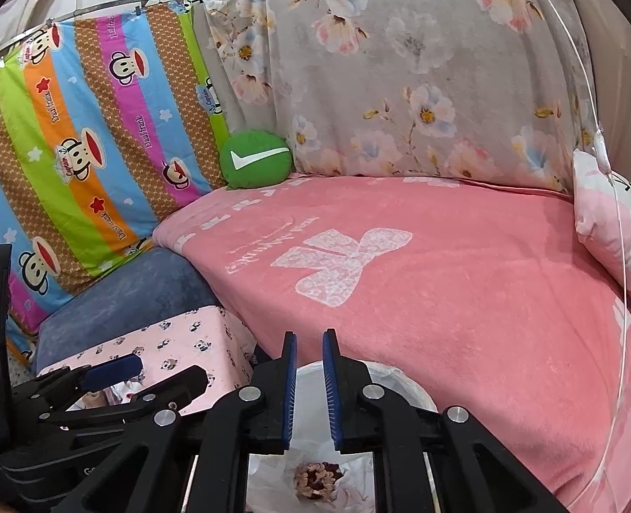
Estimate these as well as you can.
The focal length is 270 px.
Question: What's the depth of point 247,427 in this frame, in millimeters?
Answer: That's 65 millimeters.

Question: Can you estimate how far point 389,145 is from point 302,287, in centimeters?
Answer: 67 centimeters or so.

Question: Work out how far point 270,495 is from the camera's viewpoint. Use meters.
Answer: About 0.24 meters.

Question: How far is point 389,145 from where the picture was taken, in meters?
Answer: Around 0.89 meters.

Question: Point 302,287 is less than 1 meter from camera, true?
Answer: yes

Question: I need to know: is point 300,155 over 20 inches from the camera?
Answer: yes

